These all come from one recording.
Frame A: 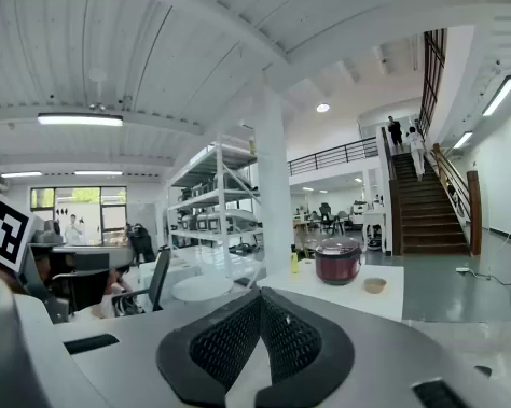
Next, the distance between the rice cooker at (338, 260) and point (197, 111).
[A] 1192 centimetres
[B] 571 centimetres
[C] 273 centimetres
[C] 273 centimetres
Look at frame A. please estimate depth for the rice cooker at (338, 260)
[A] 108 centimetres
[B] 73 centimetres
[B] 73 centimetres
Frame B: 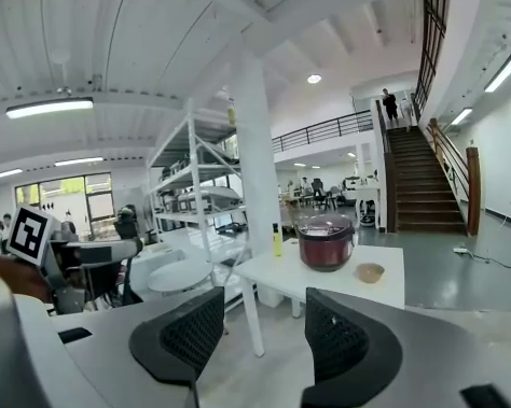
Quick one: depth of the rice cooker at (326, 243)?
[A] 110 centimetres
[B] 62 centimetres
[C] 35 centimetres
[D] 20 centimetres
[B] 62 centimetres
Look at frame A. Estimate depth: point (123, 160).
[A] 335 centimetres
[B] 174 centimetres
[A] 335 centimetres
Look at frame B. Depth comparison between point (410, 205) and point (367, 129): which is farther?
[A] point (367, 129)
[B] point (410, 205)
[A] point (367, 129)
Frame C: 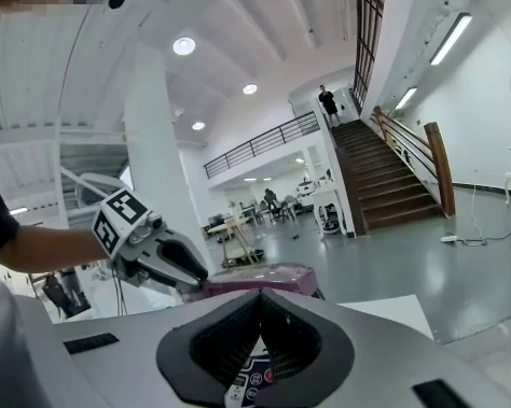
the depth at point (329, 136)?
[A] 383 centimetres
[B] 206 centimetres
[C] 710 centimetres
[B] 206 centimetres
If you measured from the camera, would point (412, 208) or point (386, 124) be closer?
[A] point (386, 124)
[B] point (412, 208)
[B] point (412, 208)
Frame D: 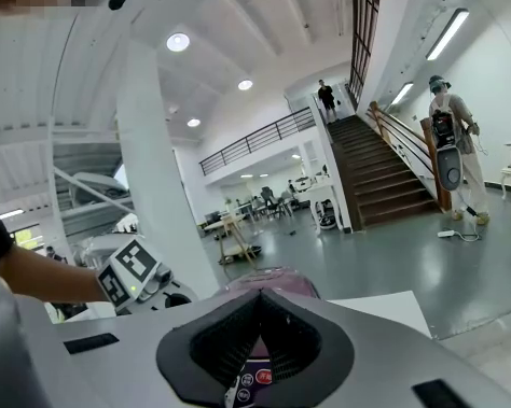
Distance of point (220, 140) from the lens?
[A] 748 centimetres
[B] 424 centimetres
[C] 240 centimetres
[A] 748 centimetres
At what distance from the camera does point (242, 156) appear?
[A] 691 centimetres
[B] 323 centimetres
[A] 691 centimetres
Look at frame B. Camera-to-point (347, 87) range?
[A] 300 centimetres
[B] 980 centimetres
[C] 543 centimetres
[C] 543 centimetres
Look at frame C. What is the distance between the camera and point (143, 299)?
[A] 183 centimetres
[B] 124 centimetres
[B] 124 centimetres
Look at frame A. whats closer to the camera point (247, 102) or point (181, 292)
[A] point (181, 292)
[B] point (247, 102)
[A] point (181, 292)
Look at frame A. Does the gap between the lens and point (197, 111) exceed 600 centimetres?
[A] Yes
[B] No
[B] No
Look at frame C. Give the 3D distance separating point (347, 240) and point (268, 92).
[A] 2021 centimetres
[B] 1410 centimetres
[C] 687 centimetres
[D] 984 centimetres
[C] 687 centimetres
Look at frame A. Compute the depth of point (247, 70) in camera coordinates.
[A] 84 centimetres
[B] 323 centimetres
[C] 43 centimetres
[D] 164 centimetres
[D] 164 centimetres
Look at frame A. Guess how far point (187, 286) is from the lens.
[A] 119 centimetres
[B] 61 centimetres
[A] 119 centimetres
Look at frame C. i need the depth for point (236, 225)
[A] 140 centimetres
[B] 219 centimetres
[B] 219 centimetres
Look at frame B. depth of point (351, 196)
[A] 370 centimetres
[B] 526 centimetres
[B] 526 centimetres
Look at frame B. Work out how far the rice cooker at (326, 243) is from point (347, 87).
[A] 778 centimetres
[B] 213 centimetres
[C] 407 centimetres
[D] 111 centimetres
[A] 778 centimetres
